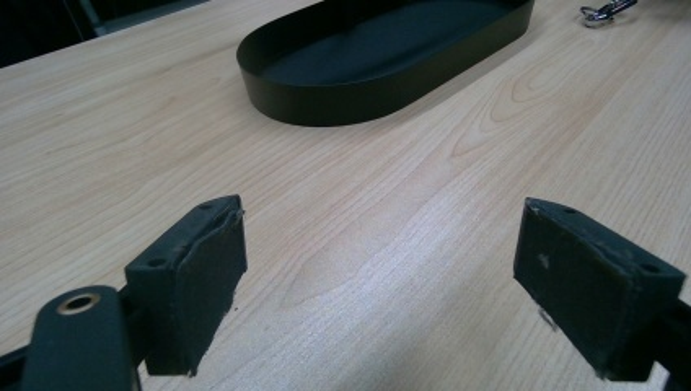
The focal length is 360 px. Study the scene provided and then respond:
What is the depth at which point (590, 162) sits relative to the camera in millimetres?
195

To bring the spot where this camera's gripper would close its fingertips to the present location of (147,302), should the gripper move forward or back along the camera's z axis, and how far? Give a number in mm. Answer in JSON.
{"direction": "back", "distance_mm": 49}

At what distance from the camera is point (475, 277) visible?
0.151 meters

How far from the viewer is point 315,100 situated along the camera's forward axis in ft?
0.757

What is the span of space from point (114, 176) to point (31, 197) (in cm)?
5.0

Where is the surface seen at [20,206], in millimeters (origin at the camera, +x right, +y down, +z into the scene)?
(-199, 6, 215)

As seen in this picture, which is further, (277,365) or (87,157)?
(87,157)

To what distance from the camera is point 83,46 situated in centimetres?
41.1

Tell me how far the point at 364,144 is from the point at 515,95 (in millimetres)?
117

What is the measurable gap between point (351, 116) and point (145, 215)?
13.9cm

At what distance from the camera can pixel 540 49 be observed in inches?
11.56

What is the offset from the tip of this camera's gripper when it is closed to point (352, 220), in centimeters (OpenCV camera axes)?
(-0.6, 0.5, 6.7)

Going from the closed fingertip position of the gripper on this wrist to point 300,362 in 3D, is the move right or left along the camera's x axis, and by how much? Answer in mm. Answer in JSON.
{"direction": "left", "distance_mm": 27}

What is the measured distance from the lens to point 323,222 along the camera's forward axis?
0.597 ft

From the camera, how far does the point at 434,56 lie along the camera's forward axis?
24.7 cm

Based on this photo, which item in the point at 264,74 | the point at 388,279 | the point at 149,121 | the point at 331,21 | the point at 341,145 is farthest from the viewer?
the point at 331,21

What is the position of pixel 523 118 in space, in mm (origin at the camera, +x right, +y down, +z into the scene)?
(116, -51, 229)

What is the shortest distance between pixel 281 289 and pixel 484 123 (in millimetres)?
165

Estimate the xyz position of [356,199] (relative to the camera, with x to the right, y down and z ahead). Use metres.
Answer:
(0.006, 0.002, 0.191)

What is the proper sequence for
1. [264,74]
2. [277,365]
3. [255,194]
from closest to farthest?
[277,365] → [255,194] → [264,74]

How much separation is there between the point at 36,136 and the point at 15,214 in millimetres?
96

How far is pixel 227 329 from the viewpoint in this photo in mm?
145

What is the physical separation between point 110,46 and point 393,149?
38.0 centimetres

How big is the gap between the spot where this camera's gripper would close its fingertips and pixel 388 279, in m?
0.051

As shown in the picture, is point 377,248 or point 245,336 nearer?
point 245,336

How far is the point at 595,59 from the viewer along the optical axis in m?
0.275

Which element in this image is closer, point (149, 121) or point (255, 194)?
point (255, 194)
